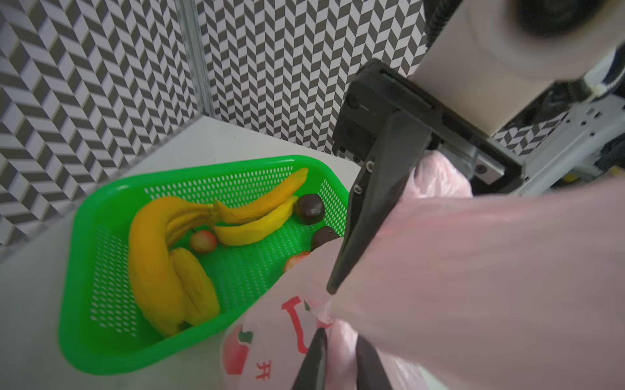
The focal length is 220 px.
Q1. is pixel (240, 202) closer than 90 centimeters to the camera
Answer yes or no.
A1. yes

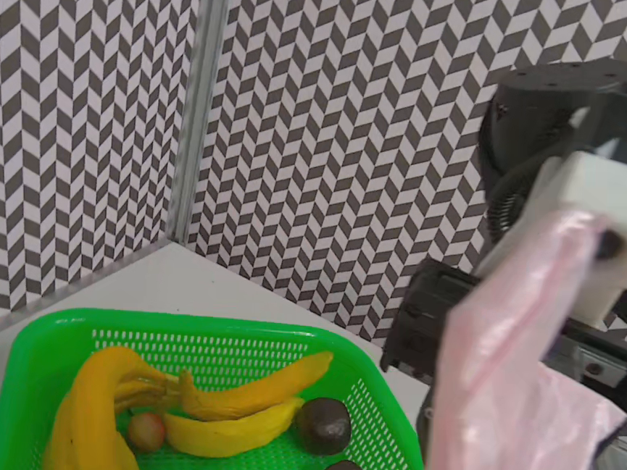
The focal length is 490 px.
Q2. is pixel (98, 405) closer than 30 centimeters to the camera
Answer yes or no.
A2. no

